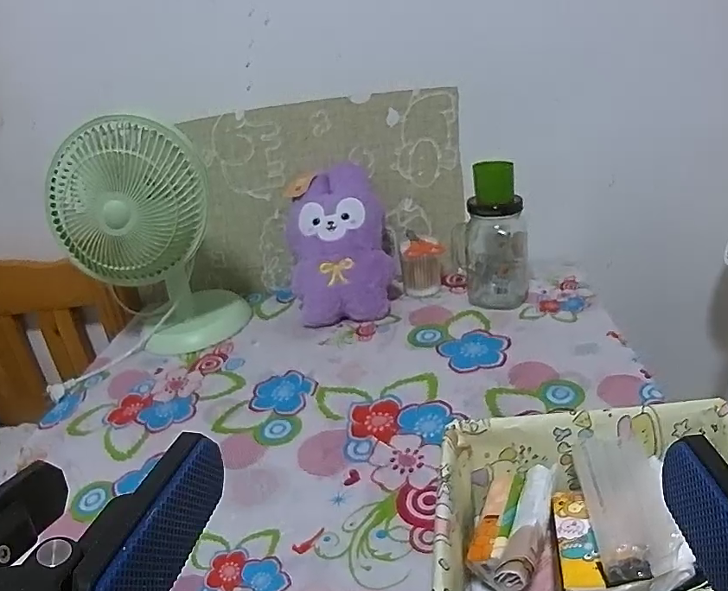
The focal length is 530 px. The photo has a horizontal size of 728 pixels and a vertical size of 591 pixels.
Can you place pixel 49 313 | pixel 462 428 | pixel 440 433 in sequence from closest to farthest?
pixel 462 428 < pixel 440 433 < pixel 49 313

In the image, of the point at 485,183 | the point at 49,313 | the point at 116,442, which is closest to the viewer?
the point at 116,442

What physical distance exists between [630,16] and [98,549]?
841mm

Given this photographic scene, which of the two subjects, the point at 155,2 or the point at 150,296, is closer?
the point at 155,2

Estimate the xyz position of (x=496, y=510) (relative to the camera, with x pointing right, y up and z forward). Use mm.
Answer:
(80, -135, 307)

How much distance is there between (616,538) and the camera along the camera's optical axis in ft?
0.813

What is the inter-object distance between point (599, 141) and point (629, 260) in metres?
0.207

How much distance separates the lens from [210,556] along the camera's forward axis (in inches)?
14.78

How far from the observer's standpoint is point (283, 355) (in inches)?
25.67

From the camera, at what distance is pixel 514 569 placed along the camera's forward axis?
0.243 m

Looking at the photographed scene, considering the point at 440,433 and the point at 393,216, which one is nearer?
the point at 440,433

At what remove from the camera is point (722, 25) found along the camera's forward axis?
0.616 meters

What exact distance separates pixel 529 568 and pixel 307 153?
653 mm

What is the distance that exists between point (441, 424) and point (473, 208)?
291mm

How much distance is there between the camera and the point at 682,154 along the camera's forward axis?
0.711 meters

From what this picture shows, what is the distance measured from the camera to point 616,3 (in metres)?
0.630

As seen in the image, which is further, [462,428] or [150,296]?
[150,296]

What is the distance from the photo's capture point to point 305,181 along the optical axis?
29.55 inches

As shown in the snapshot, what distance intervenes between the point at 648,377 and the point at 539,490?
10.72 inches

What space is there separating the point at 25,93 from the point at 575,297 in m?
0.952

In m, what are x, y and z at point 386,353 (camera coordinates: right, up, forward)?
(0.025, -0.068, 0.623)

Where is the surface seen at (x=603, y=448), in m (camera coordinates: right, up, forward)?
(0.156, -0.103, 0.317)

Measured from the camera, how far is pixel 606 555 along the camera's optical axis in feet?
0.789
